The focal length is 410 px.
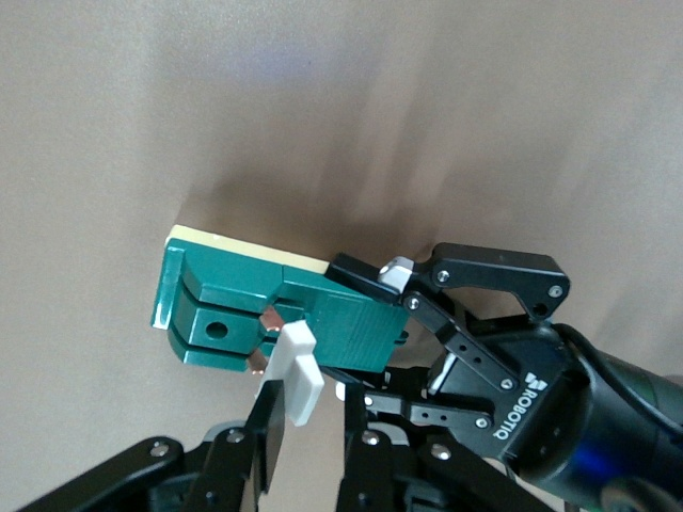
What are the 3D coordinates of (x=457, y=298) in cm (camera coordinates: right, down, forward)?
(6.5, 2.3, 23.7)

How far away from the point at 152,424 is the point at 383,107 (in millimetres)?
217

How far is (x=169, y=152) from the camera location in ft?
0.59

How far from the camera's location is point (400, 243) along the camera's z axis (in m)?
0.22

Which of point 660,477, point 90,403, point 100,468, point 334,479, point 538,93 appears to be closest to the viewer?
point 100,468

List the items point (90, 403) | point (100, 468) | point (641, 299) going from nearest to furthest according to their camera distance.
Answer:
point (100, 468) → point (90, 403) → point (641, 299)

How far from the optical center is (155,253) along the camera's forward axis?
0.20 m

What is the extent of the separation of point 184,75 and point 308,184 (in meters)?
0.07

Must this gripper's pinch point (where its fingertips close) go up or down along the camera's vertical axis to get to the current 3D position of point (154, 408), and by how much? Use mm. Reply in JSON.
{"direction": "down", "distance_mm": 26}

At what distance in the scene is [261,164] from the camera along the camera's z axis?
18.8 cm

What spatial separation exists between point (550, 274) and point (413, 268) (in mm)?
58

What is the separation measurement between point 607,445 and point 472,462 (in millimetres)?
101

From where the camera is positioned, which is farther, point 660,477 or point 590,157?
point 590,157

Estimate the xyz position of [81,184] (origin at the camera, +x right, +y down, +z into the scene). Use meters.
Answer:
(-0.115, -0.032, 0.179)

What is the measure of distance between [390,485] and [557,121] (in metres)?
0.19

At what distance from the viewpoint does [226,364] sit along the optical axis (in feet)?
0.58

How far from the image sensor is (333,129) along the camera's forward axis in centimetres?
18.7

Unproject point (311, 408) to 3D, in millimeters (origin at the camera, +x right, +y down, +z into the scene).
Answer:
(-12, 57, 155)

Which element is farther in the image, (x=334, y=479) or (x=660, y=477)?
(x=334, y=479)

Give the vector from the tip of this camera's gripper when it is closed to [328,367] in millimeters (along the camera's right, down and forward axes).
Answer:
(3, -4, 45)

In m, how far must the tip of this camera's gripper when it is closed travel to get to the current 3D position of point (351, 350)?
0.04

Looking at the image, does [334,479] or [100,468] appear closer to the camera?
[100,468]

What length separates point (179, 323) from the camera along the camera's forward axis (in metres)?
0.17

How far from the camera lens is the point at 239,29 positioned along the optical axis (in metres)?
0.17

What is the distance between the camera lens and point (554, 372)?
0.611ft

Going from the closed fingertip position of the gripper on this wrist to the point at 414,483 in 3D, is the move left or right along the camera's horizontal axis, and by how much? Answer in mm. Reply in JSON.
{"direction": "right", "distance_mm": 29}

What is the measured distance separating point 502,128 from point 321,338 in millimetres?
133
